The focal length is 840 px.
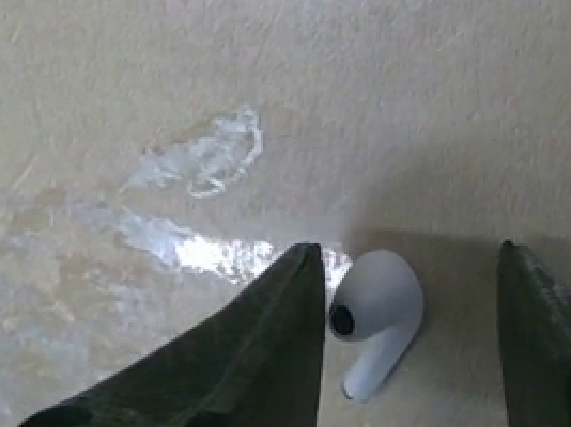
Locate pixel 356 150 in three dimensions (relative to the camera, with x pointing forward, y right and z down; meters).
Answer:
(0.156, 0.013, -0.012)

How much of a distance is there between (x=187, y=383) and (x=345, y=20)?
84mm

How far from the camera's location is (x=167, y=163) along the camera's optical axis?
0.174 m

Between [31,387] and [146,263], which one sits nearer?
[146,263]

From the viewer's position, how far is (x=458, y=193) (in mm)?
150

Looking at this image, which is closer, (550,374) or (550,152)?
(550,374)

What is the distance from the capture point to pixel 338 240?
0.531ft

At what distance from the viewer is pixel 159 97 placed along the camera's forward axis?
6.72 inches

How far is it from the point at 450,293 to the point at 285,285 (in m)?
0.046

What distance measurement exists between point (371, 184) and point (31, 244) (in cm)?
8.0

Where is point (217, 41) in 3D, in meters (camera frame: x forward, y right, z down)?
(0.163, -0.013, -0.033)

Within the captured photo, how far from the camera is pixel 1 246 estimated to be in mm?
196

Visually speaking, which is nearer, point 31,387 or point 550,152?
point 550,152

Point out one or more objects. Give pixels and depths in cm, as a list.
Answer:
- white earbud [379,314]: 14.9 cm

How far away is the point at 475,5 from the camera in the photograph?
140 mm

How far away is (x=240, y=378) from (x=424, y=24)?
0.080 meters

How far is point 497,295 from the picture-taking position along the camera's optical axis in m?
0.151

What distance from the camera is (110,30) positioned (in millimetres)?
172
